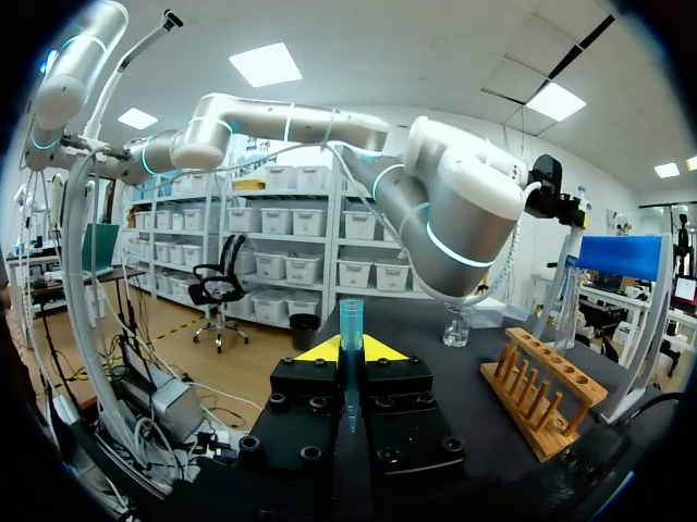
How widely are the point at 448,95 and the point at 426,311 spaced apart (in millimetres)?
2426

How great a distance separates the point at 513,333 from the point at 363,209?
215.6 cm

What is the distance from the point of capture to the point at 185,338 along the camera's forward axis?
5.153 ft

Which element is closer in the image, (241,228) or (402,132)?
(241,228)

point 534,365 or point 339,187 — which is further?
point 339,187

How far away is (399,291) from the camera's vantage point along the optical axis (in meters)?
1.917

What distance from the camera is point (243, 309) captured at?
6.854 ft

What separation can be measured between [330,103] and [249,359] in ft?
9.424

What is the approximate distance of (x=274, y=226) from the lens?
2020mm

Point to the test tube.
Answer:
[351,327]

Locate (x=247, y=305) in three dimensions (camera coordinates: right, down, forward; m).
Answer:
(-1.040, 0.506, 2.075)

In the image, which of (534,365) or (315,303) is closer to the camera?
(534,365)

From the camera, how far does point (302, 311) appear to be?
2.058 meters

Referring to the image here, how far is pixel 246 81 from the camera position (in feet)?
5.927

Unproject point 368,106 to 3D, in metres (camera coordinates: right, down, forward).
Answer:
(0.192, -1.783, 2.353)

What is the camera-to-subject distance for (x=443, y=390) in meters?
0.288

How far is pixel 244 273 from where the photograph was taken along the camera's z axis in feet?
6.863

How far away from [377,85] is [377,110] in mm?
388
